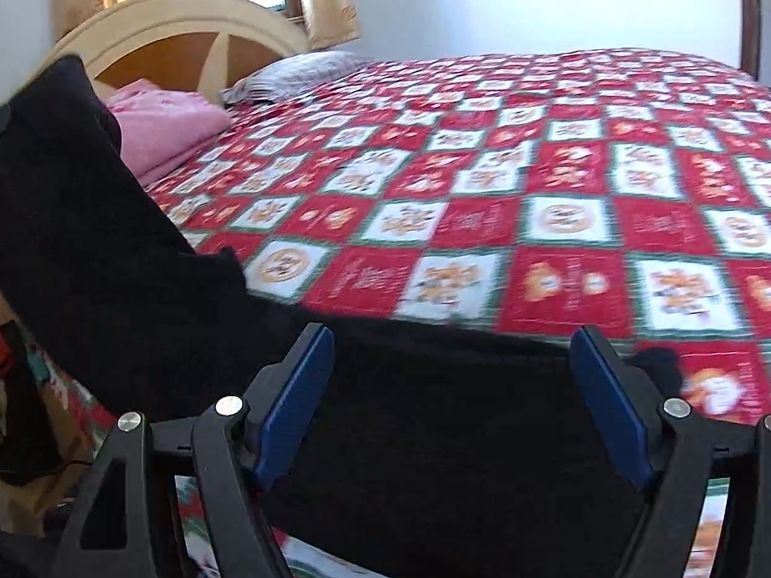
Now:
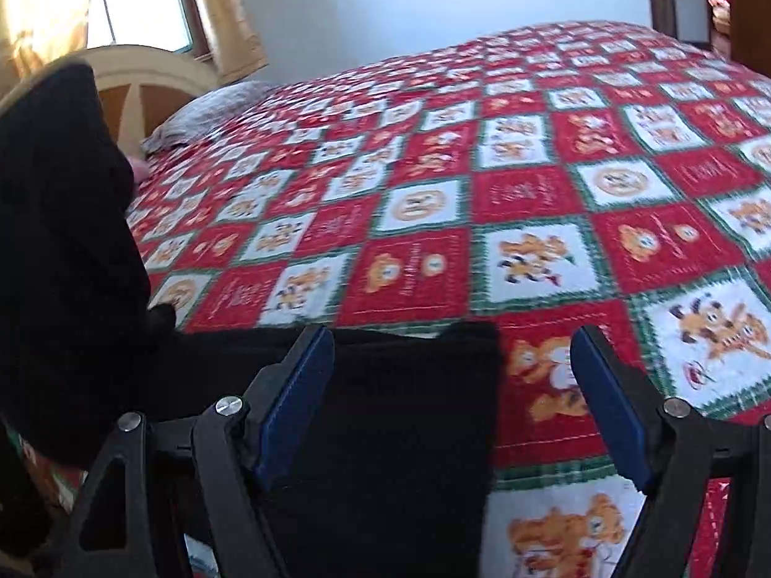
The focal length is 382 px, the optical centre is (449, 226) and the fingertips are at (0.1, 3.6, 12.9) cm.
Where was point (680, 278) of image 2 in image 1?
out of view
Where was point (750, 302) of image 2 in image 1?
out of view
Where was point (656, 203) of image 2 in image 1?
out of view
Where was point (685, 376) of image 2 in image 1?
out of view
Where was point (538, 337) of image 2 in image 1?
[694, 366]
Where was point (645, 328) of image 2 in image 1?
out of view
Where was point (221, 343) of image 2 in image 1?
[341, 328]
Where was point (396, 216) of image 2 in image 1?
[543, 225]
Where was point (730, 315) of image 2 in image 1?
out of view
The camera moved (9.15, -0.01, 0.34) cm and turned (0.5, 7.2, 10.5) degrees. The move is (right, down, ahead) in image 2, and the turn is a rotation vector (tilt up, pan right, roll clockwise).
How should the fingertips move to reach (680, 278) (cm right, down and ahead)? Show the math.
In image 1: out of view, so can't triangulate
Estimated depth ≈ 20.7 cm
Right of the camera ≈ 14.5 cm
Down from the camera ≈ 3.3 cm
Offset = (right, down, depth) − fingertips = (14.5, 3.3, 20.7) − (0.1, 3.6, 12.9) = (14.4, -0.3, 7.8) cm
Between the fingers? no
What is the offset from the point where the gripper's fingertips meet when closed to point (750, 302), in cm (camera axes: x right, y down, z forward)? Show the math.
In image 1: out of view, so can't triangulate
Estimated depth ≈ 16.7 cm
Right of the camera ≈ 17.5 cm
Down from the camera ≈ 4.4 cm
Offset = (right, down, depth) − fingertips = (17.5, 4.4, 16.7) − (0.1, 3.6, 12.9) = (17.4, 0.8, 3.8) cm
Between the fingers? no
